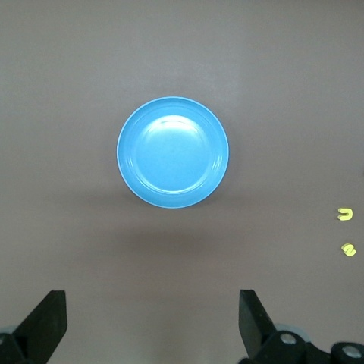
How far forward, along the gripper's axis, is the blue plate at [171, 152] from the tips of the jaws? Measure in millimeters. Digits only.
377
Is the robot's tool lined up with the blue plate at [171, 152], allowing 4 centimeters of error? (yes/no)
No.
